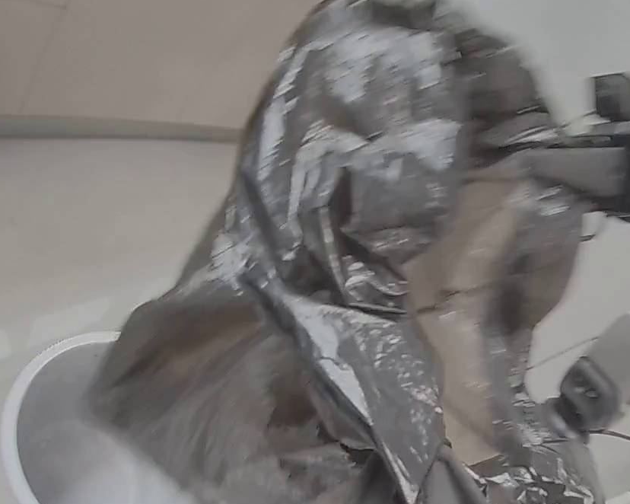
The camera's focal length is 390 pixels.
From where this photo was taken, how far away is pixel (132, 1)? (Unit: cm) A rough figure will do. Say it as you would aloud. fifty-seven centimetres
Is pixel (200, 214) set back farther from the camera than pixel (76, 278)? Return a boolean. true
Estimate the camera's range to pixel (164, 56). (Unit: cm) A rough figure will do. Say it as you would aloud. seventy-three centimetres
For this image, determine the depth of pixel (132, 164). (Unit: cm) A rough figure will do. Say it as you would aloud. ninety-three centimetres
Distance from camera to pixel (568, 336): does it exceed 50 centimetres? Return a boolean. true
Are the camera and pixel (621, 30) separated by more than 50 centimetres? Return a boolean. true
